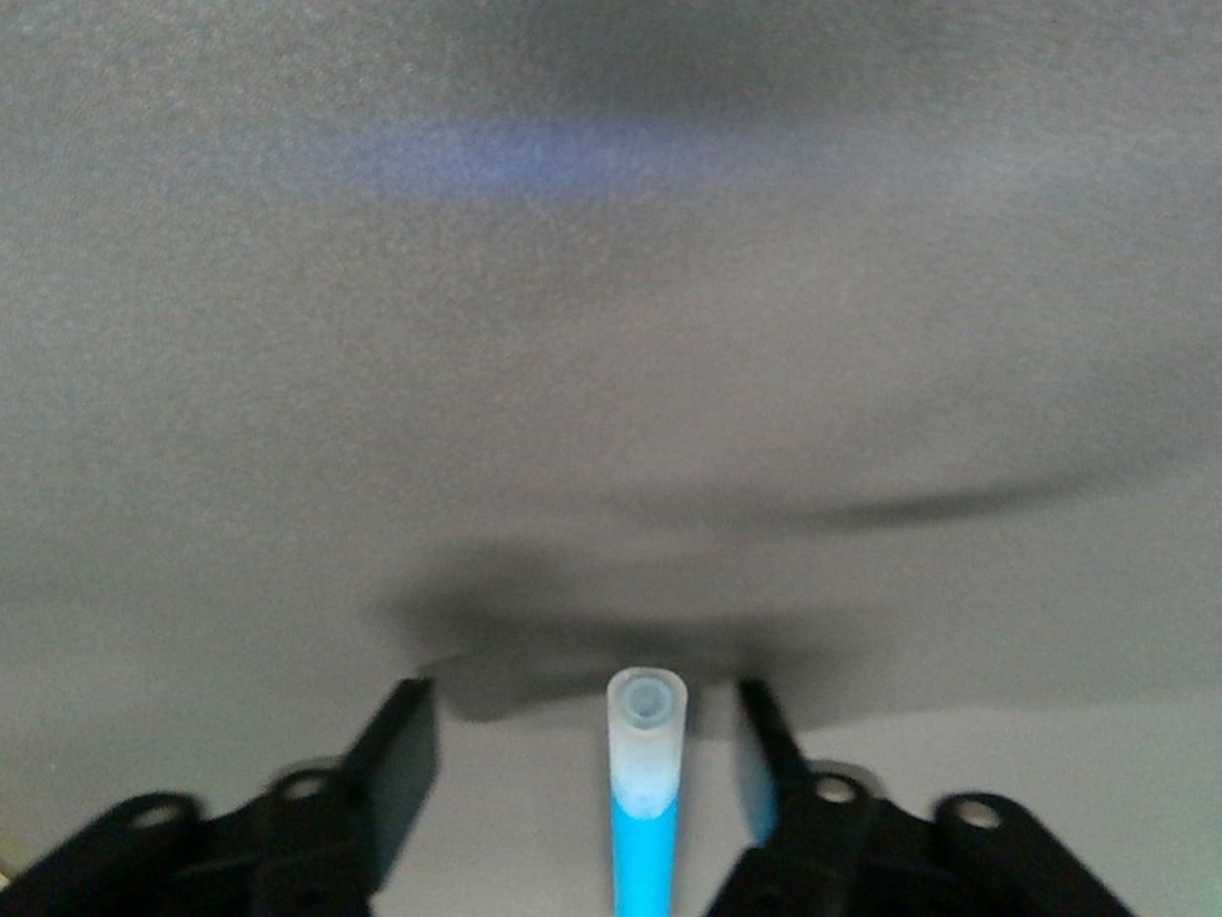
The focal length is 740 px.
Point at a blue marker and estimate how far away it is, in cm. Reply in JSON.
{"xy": [646, 698], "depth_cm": 13.6}
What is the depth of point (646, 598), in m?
0.129
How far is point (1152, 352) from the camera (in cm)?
9.4
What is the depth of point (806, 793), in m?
0.110
